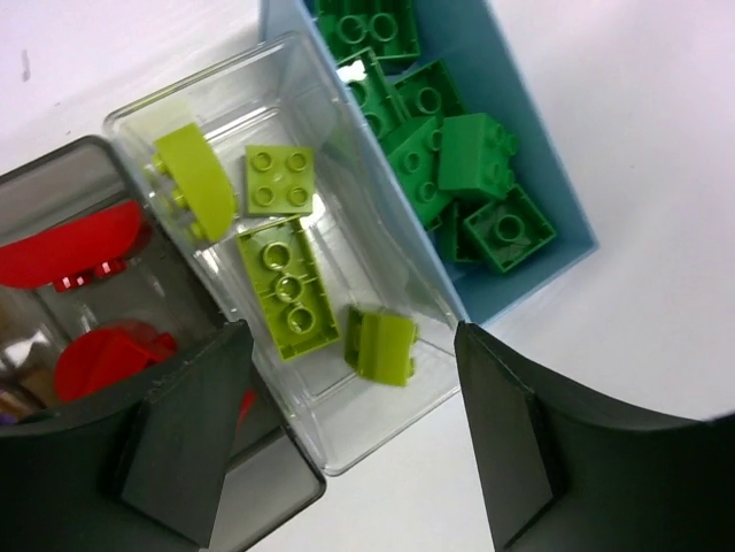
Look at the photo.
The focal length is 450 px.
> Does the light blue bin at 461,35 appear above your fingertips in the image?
yes
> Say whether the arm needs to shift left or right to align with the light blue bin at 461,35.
right
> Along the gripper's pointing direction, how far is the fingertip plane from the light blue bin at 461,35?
5.1 inches
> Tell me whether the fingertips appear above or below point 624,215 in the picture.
below
